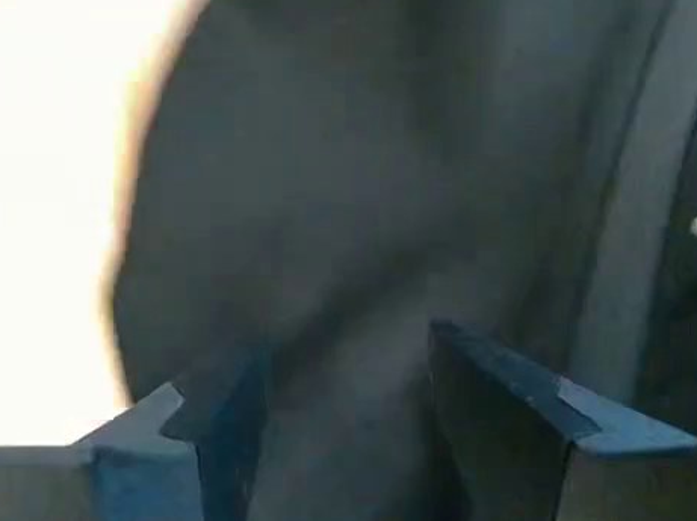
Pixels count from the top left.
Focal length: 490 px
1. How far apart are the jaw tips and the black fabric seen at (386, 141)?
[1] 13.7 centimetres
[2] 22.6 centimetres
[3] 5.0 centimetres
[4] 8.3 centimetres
1
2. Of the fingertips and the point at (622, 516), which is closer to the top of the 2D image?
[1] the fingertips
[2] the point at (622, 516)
1
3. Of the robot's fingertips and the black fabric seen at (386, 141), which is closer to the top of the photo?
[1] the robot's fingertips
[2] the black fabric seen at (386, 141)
2
